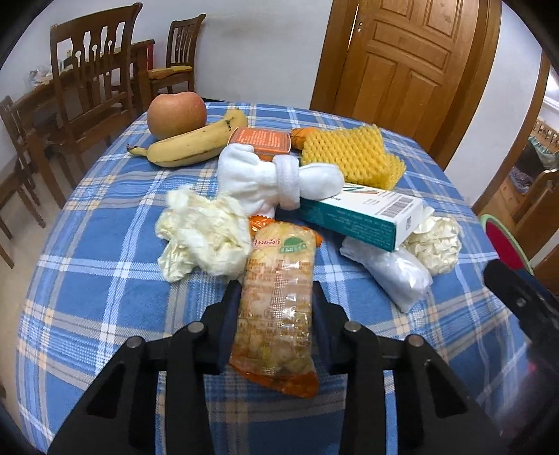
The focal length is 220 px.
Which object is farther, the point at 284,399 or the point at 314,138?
the point at 314,138

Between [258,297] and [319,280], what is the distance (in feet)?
0.170

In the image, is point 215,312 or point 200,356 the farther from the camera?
point 215,312

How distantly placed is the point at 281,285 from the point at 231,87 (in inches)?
68.11

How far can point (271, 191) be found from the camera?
0.131 metres

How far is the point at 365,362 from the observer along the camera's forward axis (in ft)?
0.185

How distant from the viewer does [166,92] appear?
1486 mm

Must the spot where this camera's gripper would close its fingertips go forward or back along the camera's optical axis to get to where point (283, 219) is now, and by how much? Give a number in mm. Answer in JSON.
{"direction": "forward", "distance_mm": 38}

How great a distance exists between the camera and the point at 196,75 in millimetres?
1362

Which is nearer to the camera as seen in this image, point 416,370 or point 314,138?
point 416,370

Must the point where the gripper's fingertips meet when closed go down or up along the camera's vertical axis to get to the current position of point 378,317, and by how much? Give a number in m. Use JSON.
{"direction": "down", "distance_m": 0.024}

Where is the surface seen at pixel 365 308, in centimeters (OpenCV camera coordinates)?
(6.0, 5.2, 12.9)

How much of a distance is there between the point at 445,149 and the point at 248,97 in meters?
1.407

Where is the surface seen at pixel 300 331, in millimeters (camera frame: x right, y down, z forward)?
(11, 48, 94)

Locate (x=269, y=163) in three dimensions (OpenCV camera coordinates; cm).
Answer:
(-0.5, -4.2, 12.8)

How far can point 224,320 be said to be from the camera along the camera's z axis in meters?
0.081

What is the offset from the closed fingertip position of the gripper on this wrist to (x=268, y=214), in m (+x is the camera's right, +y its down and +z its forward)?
(-0.006, -0.046, 0.014)

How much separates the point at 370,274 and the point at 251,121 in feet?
0.843

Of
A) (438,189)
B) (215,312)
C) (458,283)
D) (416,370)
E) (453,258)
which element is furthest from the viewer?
(438,189)

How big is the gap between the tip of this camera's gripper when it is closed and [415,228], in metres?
0.108

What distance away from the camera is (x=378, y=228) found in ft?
0.367

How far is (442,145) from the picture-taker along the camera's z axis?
95.7 centimetres

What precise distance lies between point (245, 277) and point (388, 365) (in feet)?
0.273

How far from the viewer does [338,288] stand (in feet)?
0.451

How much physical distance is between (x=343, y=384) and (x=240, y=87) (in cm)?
173.1

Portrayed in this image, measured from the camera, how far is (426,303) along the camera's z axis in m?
0.135

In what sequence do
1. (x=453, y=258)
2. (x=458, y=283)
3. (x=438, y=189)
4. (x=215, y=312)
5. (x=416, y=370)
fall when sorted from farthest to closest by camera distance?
1. (x=438, y=189)
2. (x=458, y=283)
3. (x=453, y=258)
4. (x=215, y=312)
5. (x=416, y=370)
